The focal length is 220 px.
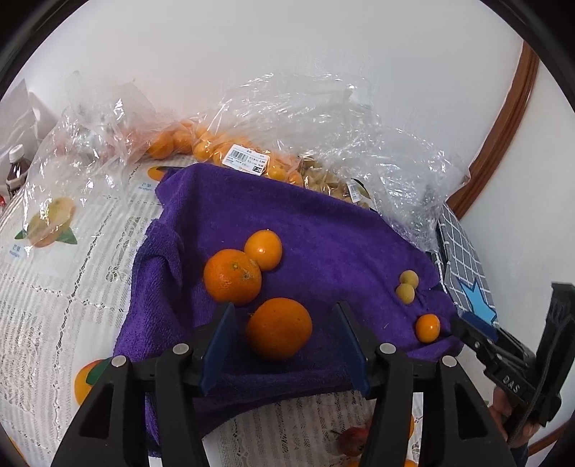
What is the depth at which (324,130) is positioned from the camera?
32.5cm

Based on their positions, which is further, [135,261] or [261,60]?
[261,60]

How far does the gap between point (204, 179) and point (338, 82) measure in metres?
0.24

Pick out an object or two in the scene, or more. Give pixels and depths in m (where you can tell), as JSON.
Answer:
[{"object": "purple towel", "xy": [323, 230], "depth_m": 0.275}, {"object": "bottle", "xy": [15, 168]}]

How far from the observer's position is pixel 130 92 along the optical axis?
163 millimetres

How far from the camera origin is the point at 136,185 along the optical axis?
202 millimetres

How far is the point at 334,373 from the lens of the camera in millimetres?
115

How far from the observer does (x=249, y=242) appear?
17.6 cm

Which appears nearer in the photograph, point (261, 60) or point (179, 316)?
point (179, 316)

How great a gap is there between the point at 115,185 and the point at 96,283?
0.405 ft

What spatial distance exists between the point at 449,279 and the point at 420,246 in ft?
0.35

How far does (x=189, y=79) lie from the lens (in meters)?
0.27

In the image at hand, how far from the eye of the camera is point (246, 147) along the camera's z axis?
0.29 meters

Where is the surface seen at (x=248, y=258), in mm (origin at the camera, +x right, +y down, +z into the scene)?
(-25, 6, 156)

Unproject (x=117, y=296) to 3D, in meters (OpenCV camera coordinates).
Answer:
(-0.120, 0.034, 0.123)

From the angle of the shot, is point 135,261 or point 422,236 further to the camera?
point 422,236

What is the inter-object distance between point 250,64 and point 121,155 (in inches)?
10.13

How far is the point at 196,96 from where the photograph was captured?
0.29m
